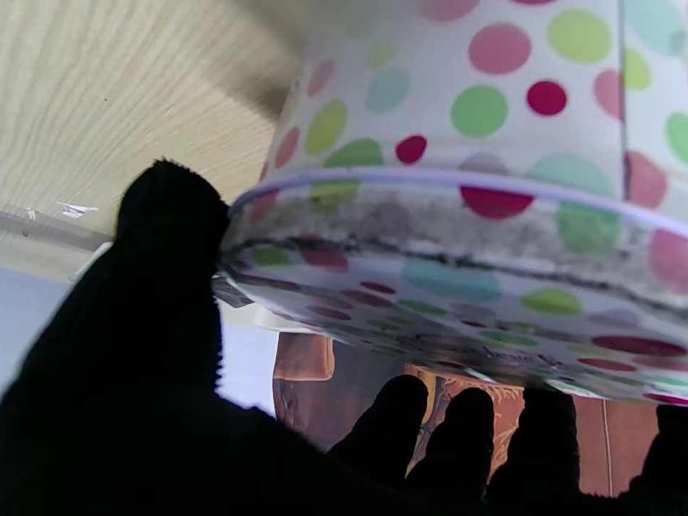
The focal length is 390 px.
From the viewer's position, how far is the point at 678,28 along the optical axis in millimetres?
60

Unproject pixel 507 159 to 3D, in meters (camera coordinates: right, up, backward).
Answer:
(0.024, 0.014, -0.054)

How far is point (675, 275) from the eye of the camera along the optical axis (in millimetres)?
47

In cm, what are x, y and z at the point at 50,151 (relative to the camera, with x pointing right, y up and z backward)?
(-16.5, 6.0, -24.6)

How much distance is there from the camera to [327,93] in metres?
0.08

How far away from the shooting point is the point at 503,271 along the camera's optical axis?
2.00 inches

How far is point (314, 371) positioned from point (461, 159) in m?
0.99

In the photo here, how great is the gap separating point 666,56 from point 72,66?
0.632 feet

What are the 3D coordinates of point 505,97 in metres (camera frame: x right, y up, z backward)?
(0.025, 0.025, -0.057)

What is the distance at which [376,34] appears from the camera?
0.240ft

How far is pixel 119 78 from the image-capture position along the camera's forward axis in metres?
0.16

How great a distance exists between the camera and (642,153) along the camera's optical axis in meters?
0.05

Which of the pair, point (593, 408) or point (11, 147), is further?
point (593, 408)

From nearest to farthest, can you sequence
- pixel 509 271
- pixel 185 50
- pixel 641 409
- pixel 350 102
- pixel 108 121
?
1. pixel 509 271
2. pixel 350 102
3. pixel 185 50
4. pixel 108 121
5. pixel 641 409

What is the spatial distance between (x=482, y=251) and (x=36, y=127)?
0.25 meters

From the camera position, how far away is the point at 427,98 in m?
0.06

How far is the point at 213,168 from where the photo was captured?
8.68 inches

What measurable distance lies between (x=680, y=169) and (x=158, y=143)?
213mm

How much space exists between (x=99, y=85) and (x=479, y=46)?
0.17 metres

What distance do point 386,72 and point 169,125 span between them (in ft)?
0.49

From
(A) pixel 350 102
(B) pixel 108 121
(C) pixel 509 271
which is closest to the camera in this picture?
(C) pixel 509 271

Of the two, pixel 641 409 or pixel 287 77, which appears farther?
pixel 641 409

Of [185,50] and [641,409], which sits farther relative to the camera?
[641,409]
